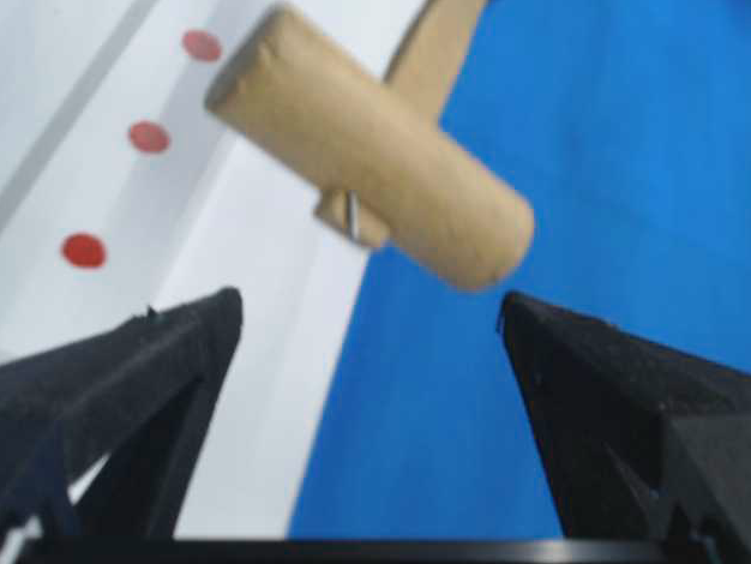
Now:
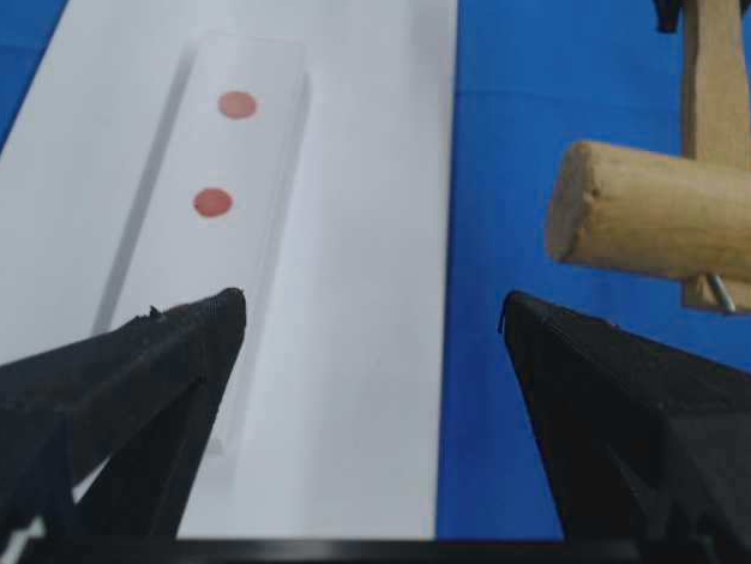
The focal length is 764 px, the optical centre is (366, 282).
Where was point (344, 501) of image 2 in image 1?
[188, 493]
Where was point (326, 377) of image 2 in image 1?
hidden
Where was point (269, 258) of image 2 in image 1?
[183, 223]
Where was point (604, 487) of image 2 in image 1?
on the gripper
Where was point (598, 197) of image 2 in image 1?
moved
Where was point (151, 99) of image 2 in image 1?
[107, 15]
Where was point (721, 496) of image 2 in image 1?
on the gripper
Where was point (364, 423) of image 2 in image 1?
[230, 419]
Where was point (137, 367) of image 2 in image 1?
on the gripper
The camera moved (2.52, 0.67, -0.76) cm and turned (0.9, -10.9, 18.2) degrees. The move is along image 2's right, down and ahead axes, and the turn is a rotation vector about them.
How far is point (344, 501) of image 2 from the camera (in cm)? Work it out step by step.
Same point in image 1: (188, 493)
Lens distortion: small
With the camera's turn undone = (188, 493) rotated by (-0.9, 10.9, -18.2) degrees = (409, 524)
Parallax in x = 409 - 344 = 65 px
Pixels from centre = 409 - 366 = 43 px
Depth = (focal length · move right - pixels from centre · move ahead) / parallax = (764 · 2.52 - 43 · (-0.76)) / 65 = (1925.28 - (-32.68)) / 65 = 1957.96 / 65 = 30.1 cm
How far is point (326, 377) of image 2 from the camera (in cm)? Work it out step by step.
Same point in image 1: hidden, so can't triangulate
Depth by eye ≈ 32.7 cm
